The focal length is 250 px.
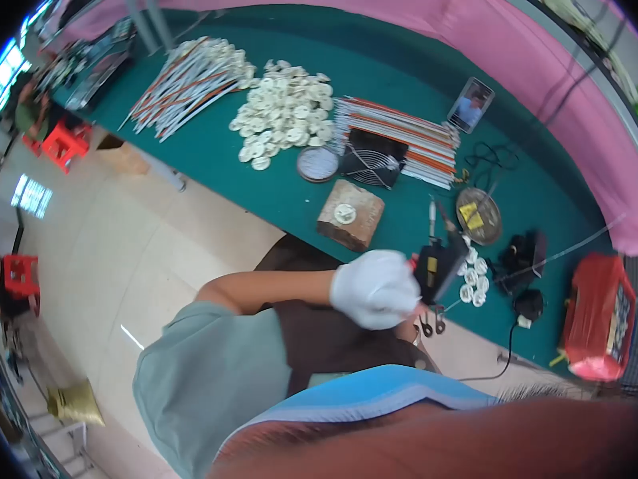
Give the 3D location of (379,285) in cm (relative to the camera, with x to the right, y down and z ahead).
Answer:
(6.4, 4.9, 25.5)

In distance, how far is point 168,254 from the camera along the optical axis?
1.15 metres

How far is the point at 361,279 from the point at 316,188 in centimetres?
29.4

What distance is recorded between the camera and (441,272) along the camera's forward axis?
0.29 meters

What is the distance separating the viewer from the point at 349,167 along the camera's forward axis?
503 mm

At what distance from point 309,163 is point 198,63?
1.696 ft

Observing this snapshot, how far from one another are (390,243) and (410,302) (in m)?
0.29

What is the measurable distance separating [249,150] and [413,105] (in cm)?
57.6

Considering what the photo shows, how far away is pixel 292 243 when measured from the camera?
62.8 centimetres

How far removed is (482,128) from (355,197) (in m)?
0.49

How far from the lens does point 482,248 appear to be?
19.41 inches

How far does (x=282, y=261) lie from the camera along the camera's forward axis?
21.74 inches

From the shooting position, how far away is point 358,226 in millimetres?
446

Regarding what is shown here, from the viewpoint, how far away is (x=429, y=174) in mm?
523

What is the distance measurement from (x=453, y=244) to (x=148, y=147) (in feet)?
2.48

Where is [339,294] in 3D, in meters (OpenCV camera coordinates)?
(0.025, 0.067, 0.297)

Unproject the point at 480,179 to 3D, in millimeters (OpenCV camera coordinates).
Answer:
(425, -161, 533)

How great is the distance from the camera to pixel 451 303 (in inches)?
18.21
